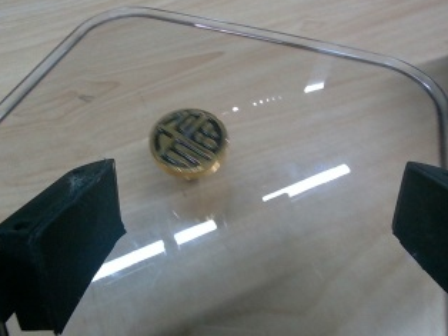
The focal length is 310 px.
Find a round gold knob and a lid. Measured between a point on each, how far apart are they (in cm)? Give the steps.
Round gold knob: pixel (189, 140), depth ≈ 12.9 cm
Lid: pixel (326, 229), depth ≈ 14.3 cm
Difference in the image plane ≈ 7.3 cm
Depth difference = 14.3 − 12.9 = 1.4 cm
Straight-line distance = √(difference in the image plane² + depth difference²) = √(7.3² + 1.4²) = 7.4 cm
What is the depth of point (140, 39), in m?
0.221
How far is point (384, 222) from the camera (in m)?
0.145
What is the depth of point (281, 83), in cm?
19.6
